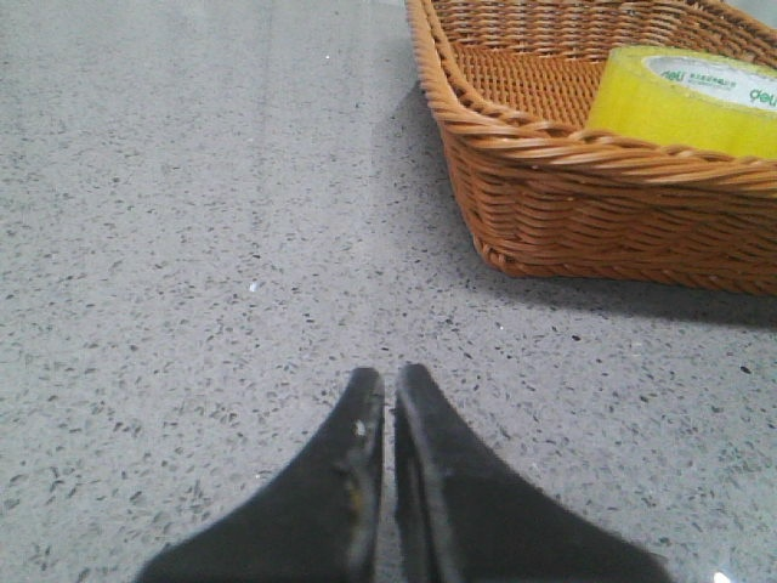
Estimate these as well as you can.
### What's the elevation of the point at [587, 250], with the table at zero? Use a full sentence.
Measured up from the table, the point at [587, 250] is at 0.9 inches.

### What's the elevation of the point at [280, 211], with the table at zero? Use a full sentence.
The point at [280, 211] is 0.0 inches above the table.

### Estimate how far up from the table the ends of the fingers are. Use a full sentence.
To bring its tips level with the table, the hand must descend 1.5 inches.

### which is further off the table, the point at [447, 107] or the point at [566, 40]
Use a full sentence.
Of the point at [447, 107] and the point at [566, 40], the point at [447, 107] is higher.

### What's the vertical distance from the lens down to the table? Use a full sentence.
The camera is 5.2 inches above the table.

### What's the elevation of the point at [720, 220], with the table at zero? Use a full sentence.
Measured up from the table, the point at [720, 220] is at 1.8 inches.

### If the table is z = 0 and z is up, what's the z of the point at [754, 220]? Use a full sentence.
Measured up from the table, the point at [754, 220] is at 1.9 inches.

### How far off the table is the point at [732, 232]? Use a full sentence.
The point at [732, 232] is 1.6 inches above the table.

